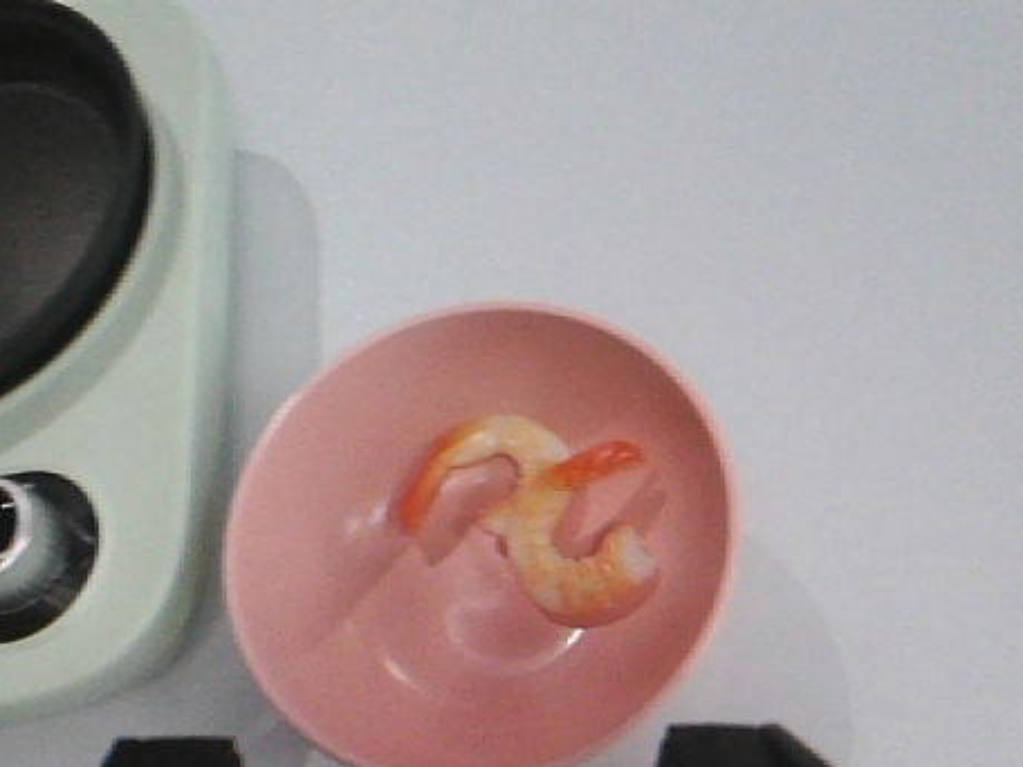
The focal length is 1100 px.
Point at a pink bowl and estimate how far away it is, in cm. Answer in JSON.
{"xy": [407, 651], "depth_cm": 32.8}
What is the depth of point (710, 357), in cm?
35.4
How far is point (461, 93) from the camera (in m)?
0.420
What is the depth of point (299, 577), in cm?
31.0
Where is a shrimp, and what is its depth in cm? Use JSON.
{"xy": [579, 593], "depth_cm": 31.6}
